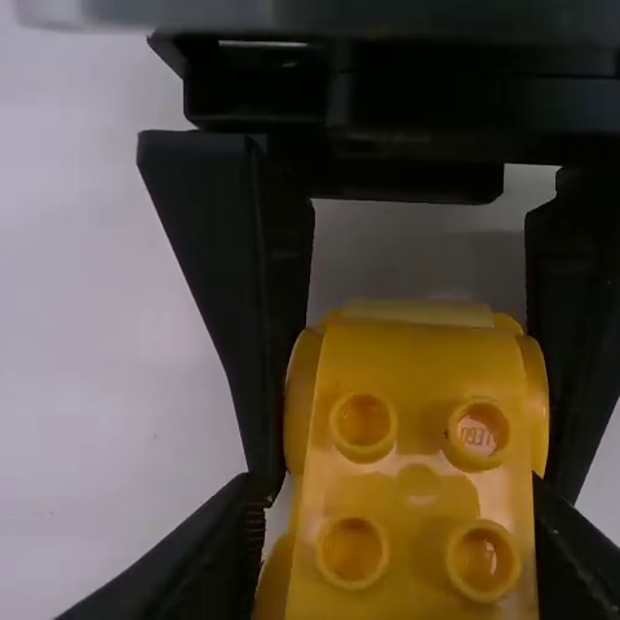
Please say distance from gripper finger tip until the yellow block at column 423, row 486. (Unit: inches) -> roughly 1.1 in
